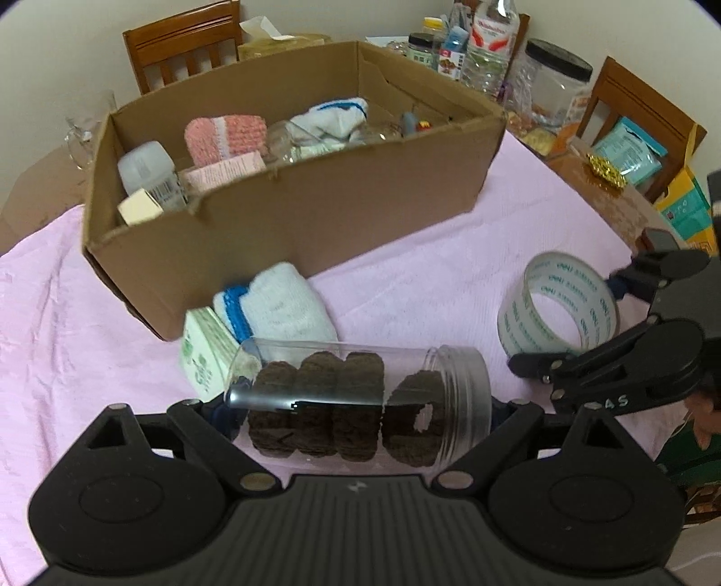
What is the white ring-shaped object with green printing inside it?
A roll of tape

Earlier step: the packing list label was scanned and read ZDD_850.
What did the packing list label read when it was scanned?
The packing list label read ZDD_850.

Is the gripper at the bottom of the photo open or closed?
It is open, with its fingers spread apart around the object it is holding.

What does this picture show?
A black gripper holds a clear jar of dark brown round items over a table with a pink cloth, an open cardboard box of assorted things, and a second black gripper at the right.

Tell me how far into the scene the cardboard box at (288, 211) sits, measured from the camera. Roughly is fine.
~0.18 meters.

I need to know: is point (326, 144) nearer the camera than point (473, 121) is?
No.

